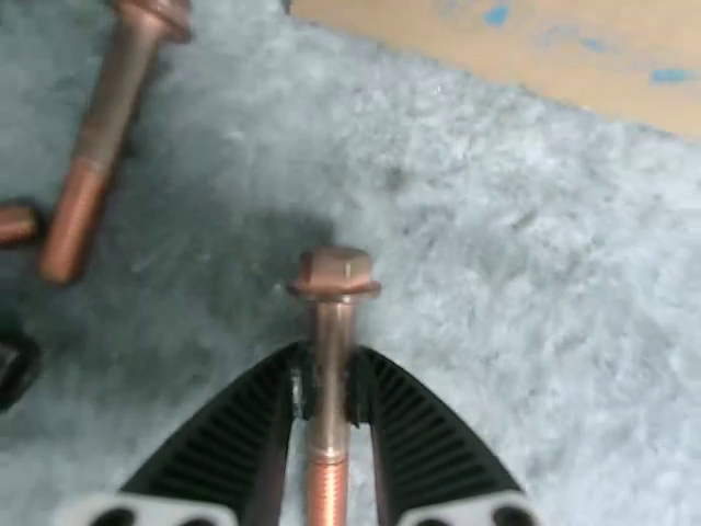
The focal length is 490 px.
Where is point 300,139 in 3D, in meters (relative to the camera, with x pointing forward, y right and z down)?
(0.128, -0.016, -0.032)

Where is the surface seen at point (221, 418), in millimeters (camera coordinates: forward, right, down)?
(94, -27, 29)

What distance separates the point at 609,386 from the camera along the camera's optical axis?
139mm

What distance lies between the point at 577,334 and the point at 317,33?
108 millimetres

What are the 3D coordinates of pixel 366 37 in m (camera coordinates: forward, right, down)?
(0.130, 0.001, -0.059)

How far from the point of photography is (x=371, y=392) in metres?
0.107

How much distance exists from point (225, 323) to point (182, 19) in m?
0.072

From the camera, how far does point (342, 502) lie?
11.8 centimetres

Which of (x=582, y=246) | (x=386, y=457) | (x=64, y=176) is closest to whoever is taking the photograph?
(x=386, y=457)

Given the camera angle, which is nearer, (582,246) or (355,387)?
(355,387)

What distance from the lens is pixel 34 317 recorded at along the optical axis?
0.378 feet

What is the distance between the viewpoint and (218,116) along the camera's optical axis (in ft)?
0.409

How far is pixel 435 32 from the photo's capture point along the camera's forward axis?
12.1cm

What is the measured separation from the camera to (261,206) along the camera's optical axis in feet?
0.411

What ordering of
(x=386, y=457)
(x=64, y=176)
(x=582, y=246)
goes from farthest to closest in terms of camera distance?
1. (x=582, y=246)
2. (x=64, y=176)
3. (x=386, y=457)

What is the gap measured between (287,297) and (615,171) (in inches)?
3.96

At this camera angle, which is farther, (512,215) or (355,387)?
(512,215)

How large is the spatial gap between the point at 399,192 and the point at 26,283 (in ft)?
0.304

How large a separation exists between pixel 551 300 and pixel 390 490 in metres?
0.077

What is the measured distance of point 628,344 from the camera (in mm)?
141

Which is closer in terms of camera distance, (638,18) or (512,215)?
(638,18)

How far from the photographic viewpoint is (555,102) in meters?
0.142

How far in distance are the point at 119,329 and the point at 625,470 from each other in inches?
5.46
